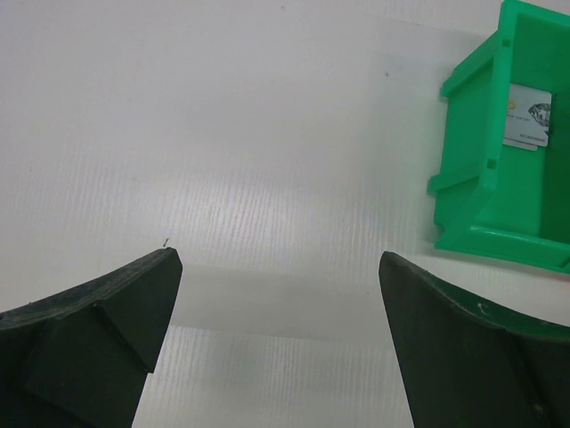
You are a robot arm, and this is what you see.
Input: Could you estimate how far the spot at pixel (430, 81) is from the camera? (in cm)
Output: Close to 32.4 cm.
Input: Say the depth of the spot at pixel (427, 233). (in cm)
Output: Maybe 30.2 cm.
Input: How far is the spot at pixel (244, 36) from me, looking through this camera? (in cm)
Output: Its depth is about 31.3 cm.
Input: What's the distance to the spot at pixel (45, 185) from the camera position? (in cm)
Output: Roughly 28.2 cm from the viewpoint.
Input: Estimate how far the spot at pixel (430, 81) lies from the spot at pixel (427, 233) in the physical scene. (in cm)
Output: 14.1 cm
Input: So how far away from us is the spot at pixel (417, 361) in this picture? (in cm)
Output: Estimated at 10.3 cm.
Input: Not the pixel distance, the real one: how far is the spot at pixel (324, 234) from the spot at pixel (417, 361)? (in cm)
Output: Just about 19.2 cm.
